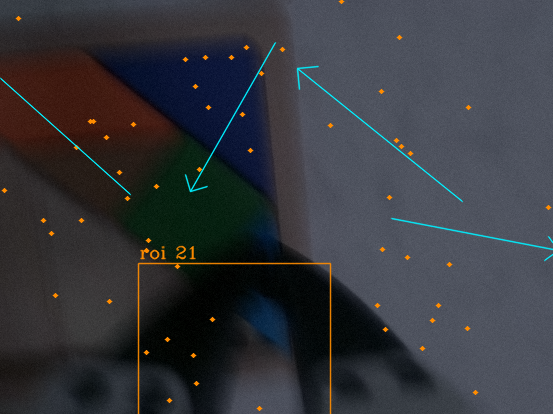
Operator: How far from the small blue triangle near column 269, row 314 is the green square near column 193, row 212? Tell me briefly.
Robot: About 0.044 meters.
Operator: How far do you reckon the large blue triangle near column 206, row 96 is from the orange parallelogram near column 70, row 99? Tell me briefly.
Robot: Around 0.041 meters.
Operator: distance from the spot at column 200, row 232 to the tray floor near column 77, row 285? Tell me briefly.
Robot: Estimated: 0.048 meters.
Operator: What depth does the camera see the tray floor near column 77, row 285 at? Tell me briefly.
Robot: Roughly 0.136 meters.
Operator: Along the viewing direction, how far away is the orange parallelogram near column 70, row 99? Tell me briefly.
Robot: Maybe 0.118 meters.
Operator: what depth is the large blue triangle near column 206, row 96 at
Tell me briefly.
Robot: 0.125 meters, roughly.
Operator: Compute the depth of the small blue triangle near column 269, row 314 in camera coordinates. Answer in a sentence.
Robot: Its depth is about 0.136 meters.
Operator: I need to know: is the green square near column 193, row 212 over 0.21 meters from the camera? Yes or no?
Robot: No.
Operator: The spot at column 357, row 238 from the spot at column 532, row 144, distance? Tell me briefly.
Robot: ~0.072 meters
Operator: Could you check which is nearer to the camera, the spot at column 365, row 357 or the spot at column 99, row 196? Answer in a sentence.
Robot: That would be the spot at column 365, row 357.
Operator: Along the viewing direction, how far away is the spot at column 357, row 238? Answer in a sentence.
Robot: I'd estimate 0.142 meters.
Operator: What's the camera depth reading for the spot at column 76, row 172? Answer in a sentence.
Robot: It's about 0.123 meters away.
